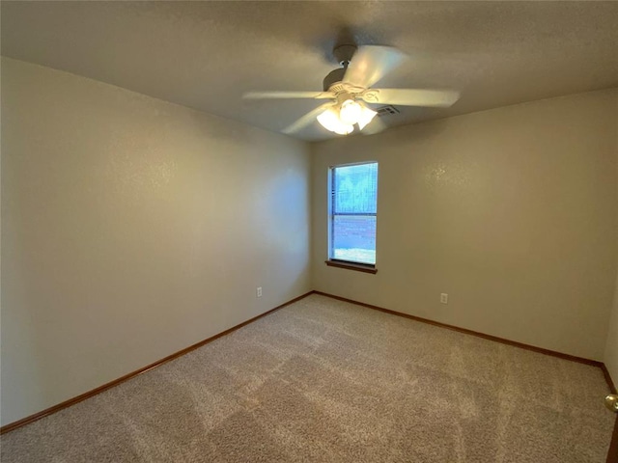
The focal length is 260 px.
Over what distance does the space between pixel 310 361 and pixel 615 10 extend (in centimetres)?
287

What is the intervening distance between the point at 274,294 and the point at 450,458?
7.91 ft

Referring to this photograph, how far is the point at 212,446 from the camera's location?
1551 mm

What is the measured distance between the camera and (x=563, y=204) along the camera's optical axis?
2.27 meters

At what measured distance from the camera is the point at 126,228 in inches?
82.8

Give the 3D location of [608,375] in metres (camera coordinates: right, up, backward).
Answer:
(2.36, -1.14, -2.06)

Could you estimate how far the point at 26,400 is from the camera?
1.71 meters

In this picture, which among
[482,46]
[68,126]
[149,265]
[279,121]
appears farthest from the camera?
[279,121]

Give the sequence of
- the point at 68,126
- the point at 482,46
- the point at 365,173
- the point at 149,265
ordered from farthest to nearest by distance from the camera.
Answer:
1. the point at 365,173
2. the point at 149,265
3. the point at 68,126
4. the point at 482,46

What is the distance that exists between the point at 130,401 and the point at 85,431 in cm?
27

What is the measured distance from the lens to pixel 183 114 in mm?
2404

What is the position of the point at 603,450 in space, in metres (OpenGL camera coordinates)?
(1.67, -1.25, -1.48)

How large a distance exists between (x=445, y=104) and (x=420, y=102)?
25 cm

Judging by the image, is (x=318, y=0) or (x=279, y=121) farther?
(x=279, y=121)

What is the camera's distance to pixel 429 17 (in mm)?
1274

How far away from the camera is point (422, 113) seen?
263 centimetres

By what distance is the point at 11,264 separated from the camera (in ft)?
5.35

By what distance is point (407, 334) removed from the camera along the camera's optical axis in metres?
2.85

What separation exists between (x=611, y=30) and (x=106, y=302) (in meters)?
3.59

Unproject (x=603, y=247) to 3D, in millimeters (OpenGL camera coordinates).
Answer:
(2422, -131, -2148)

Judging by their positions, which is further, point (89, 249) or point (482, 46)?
point (89, 249)

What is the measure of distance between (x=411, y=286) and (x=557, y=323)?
1.30 metres

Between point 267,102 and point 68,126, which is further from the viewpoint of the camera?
point 267,102
